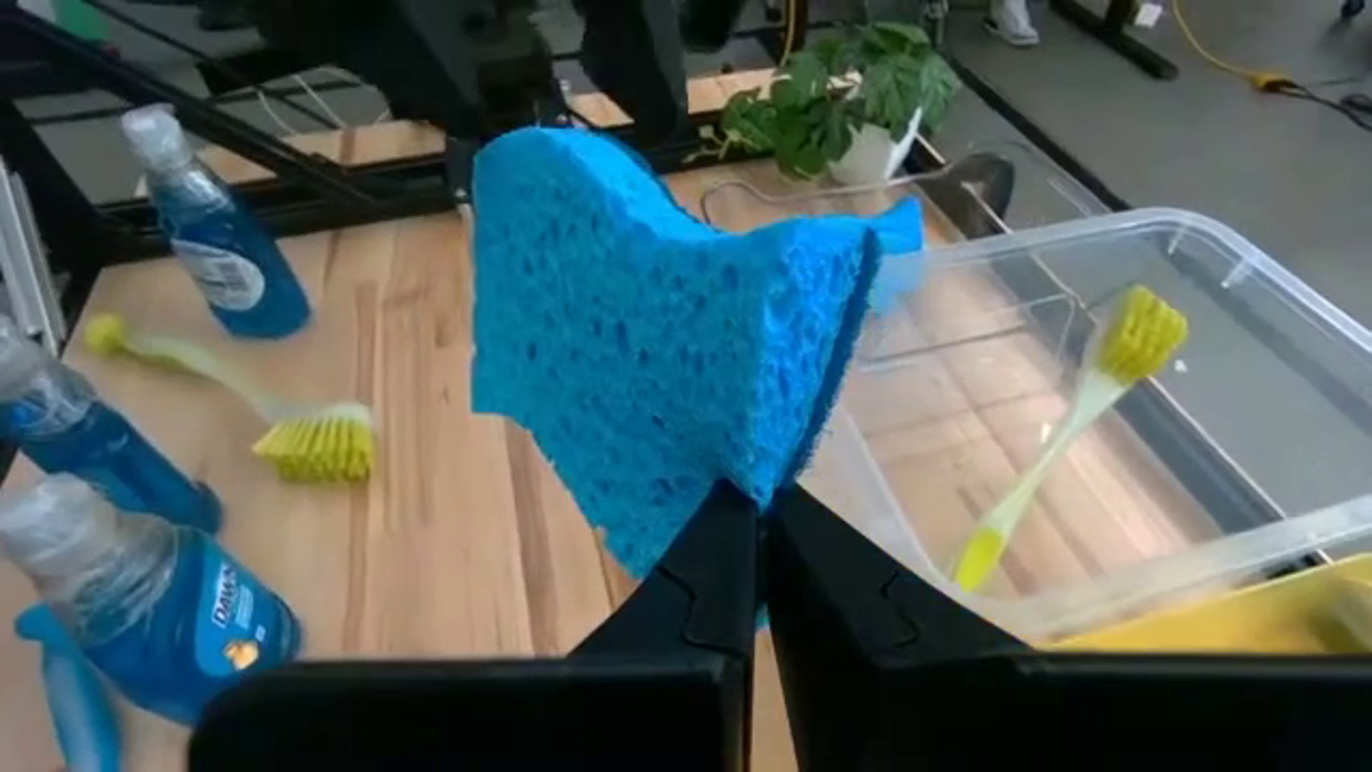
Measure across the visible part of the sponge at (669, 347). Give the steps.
Real span: about 6.3 cm
Opposite edges: (624, 569), (696, 220)
Span in the image = sqrt((696 - 624)^2 + (569 - 220)^2) = 356 px
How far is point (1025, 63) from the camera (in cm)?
267.2
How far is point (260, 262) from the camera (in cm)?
49.4
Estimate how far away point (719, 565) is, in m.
0.07
